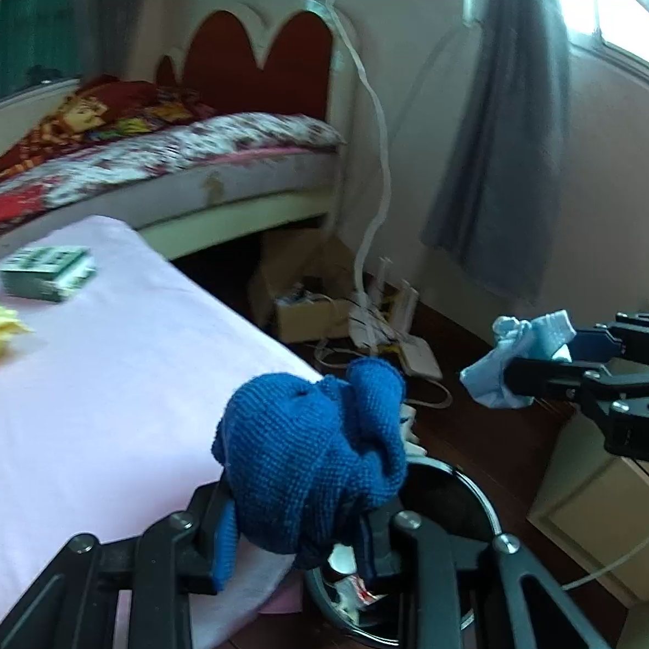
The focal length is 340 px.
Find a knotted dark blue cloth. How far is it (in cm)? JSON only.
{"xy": [314, 453], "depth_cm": 8.4}
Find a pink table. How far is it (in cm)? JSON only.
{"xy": [84, 415], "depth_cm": 18.1}
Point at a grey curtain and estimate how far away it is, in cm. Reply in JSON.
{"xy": [501, 135], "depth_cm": 42.4}
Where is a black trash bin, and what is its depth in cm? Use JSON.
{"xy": [457, 492], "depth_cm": 37.9}
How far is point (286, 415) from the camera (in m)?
0.091
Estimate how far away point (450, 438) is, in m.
0.708
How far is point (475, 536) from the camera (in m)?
0.351
